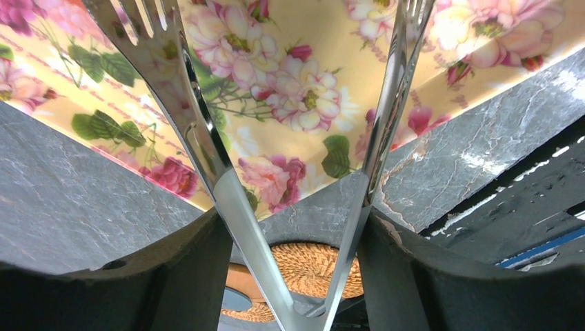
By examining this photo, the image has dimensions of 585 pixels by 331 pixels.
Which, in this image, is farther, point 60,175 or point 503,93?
point 60,175

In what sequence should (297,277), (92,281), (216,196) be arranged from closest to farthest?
(92,281)
(216,196)
(297,277)

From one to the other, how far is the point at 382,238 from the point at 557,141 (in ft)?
0.33

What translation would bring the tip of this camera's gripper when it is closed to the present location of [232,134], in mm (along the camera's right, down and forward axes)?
(-32, -36, 8)

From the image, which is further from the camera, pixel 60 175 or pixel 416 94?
pixel 60 175

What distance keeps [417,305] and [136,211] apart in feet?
0.80

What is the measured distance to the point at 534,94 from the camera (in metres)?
0.12

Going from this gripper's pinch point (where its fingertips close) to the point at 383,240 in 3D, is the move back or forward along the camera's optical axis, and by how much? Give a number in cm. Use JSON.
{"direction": "back", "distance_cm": 5.3}

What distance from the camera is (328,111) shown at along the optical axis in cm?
13.6

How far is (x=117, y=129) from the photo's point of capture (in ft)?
0.56

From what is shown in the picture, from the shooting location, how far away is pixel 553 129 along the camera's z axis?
12.7 cm

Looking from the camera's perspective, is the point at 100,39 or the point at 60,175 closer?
the point at 100,39

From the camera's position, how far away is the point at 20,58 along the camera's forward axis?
14.4 cm

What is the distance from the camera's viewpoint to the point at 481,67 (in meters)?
0.10

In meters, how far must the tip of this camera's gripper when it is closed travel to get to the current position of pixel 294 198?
0.02

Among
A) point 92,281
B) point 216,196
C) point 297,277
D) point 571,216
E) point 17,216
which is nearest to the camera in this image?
point 92,281

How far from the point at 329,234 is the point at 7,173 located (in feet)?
0.86

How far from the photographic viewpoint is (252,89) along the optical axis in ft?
0.44

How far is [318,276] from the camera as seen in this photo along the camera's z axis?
0.27 metres

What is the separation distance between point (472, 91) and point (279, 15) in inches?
2.92

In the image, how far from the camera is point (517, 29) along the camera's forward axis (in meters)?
0.10

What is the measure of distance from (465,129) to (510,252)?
0.12m

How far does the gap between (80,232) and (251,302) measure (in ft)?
0.66

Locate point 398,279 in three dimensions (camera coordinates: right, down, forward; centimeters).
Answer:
(2.8, 3.2, 8.3)

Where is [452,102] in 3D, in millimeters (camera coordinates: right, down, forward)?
(58, -24, 110)

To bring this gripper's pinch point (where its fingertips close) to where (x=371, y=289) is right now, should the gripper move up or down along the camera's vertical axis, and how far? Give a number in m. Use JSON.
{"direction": "down", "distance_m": 0.028}

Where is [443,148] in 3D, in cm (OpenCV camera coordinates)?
(7.1, -0.9, 14.5)
